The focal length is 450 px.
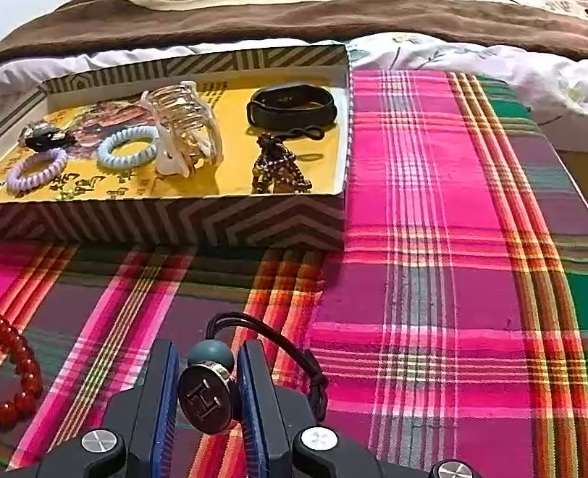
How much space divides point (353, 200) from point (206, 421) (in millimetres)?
172

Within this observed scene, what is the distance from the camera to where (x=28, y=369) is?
172mm

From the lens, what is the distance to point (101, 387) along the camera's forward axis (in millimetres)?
171

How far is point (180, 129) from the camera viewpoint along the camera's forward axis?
24.3 centimetres

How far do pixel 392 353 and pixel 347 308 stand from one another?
3.0 cm

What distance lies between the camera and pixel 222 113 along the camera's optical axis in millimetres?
353

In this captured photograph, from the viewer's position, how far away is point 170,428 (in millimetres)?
88

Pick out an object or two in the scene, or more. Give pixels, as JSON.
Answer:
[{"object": "hair tie", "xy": [207, 395]}]

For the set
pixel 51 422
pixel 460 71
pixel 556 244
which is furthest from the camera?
pixel 460 71

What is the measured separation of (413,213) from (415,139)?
0.276ft

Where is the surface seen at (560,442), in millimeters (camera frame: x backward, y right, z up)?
(-137, 107, -75)

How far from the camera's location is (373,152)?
294 mm

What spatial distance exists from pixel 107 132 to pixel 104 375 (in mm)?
241

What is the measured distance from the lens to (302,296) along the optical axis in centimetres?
20.4

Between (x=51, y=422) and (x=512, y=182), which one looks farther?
(x=512, y=182)

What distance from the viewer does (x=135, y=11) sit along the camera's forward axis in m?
0.850

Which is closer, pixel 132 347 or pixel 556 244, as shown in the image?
pixel 132 347

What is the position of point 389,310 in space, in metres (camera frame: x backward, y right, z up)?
(-0.194, 0.043, -0.031)
